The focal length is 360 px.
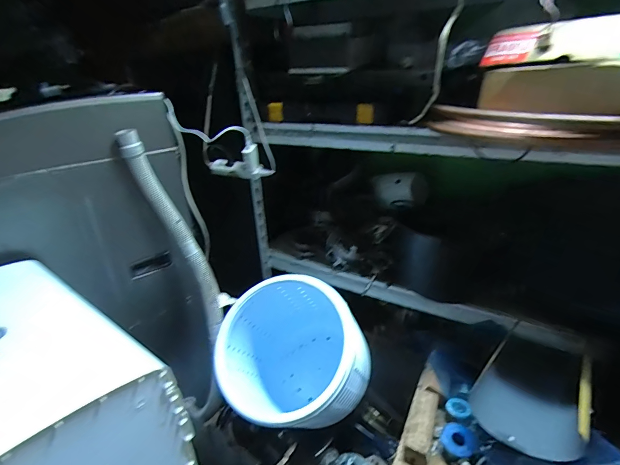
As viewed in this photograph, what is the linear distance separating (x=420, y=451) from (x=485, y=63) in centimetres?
63.4

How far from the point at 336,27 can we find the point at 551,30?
0.41m

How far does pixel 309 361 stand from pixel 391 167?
2.025ft

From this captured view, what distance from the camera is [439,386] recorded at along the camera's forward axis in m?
0.67

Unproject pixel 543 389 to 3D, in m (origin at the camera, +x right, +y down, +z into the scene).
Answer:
(0.398, 0.268, 0.608)

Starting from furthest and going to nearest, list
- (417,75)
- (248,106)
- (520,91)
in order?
(248,106)
(417,75)
(520,91)

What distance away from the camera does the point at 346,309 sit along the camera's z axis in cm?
74.0

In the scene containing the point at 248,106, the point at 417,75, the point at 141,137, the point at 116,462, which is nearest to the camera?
the point at 116,462

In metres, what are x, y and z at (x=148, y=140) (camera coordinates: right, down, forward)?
(-0.331, -0.189, 0.729)

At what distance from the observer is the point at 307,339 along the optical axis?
39.24 inches

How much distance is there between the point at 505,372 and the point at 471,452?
151 mm

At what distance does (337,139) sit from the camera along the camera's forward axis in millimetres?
816

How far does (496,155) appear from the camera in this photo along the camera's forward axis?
0.64m

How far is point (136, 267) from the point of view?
31.21 inches

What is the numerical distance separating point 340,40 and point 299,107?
16.9 centimetres

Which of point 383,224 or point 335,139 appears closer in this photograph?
point 335,139

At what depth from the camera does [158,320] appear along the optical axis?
2.824 feet

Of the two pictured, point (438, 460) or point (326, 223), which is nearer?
point (438, 460)

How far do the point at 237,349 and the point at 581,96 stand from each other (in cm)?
78.8

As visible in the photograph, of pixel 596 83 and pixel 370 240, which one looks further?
pixel 370 240

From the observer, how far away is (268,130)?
0.89m

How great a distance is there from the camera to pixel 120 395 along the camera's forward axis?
14.76 inches

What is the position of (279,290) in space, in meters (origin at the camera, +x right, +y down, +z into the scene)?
(-0.070, 0.137, 0.836)
